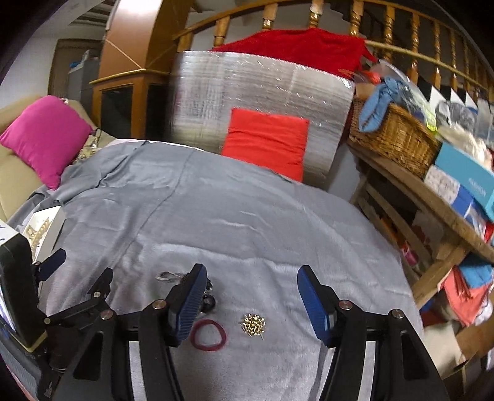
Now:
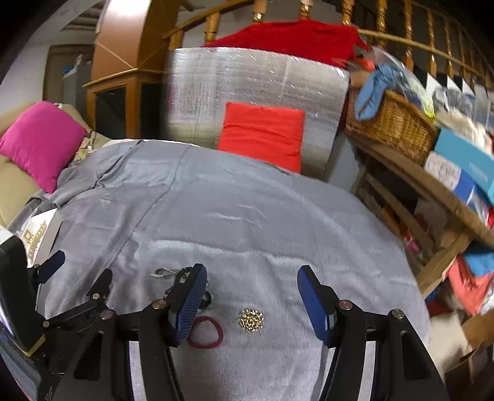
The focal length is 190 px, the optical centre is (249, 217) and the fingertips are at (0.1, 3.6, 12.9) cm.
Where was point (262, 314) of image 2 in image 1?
[264, 319]
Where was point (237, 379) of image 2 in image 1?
[239, 380]
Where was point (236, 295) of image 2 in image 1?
[238, 300]
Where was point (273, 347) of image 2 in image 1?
[273, 350]
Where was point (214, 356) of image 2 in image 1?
[217, 358]
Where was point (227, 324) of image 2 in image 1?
[230, 327]
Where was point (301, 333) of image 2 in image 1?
[300, 338]
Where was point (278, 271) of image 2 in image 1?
[280, 278]
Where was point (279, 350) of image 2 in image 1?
[279, 353]
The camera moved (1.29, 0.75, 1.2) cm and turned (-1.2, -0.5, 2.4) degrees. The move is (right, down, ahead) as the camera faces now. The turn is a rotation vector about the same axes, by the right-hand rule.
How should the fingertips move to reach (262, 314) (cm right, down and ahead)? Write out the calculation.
In image 1: (264, 319)
Lens distortion: too large to triangulate
Estimated depth ≈ 26.9 cm
Right of the camera ≈ 2.0 cm
Down from the camera ≈ 15.2 cm
Offset = (right, down, depth) - fingertips = (2.0, 15.2, 26.9) - (0.1, 3.6, 12.9) = (1.9, 11.6, 14.0) cm
Would closing now pinch that exact spot? no
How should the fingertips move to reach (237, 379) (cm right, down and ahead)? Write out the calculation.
In image 1: (239, 380)
Lens distortion: too large to triangulate
Estimated depth ≈ 18.3 cm
Right of the camera ≈ -1.6 cm
Down from the camera ≈ 21.5 cm
Offset = (right, down, depth) - fingertips = (-1.6, 21.5, 18.3) - (0.1, 3.6, 12.9) = (-1.7, 17.9, 5.4) cm
Would closing now pinch that exact spot? no
